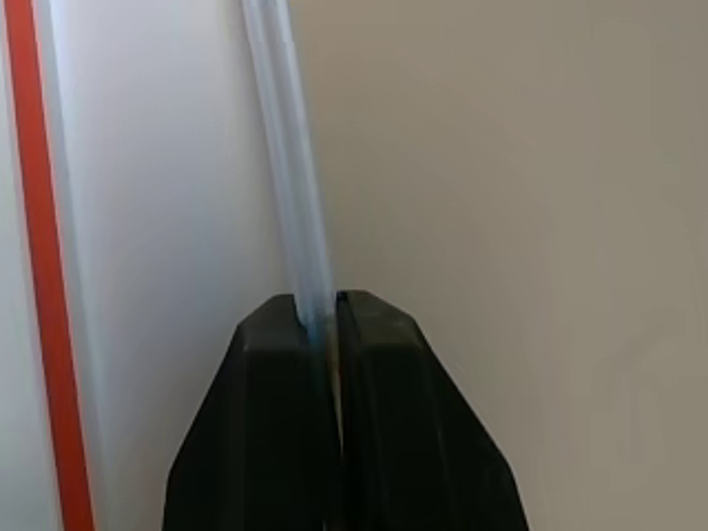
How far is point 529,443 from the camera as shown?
142mm

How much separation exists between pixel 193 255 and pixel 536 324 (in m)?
0.057

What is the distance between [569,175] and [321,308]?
0.190 feet

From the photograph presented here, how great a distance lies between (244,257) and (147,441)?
0.105 feet

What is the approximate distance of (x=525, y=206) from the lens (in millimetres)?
151

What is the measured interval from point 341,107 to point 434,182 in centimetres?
2.1

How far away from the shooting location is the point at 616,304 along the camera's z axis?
0.481 ft

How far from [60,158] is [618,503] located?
104mm

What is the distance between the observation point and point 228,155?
13.8cm

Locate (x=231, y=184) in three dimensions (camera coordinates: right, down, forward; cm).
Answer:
(-1.9, -1.3, 13.7)

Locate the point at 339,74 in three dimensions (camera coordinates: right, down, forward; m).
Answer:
(-0.003, -0.034, 0.157)

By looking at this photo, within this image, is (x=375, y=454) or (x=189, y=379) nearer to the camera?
(x=375, y=454)

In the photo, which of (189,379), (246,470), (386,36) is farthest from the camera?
(386,36)

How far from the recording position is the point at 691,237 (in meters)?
0.148

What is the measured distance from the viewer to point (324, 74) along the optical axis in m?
0.157

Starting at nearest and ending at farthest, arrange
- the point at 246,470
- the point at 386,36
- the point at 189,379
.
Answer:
1. the point at 246,470
2. the point at 189,379
3. the point at 386,36

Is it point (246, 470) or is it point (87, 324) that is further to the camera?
point (87, 324)

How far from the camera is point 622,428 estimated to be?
0.142 m

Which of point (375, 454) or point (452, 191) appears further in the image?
point (452, 191)

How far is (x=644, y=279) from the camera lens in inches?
5.79

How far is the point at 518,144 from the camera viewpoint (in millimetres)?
153

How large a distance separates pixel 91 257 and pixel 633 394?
89mm

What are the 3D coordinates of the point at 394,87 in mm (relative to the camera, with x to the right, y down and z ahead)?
(7, -31, 156)
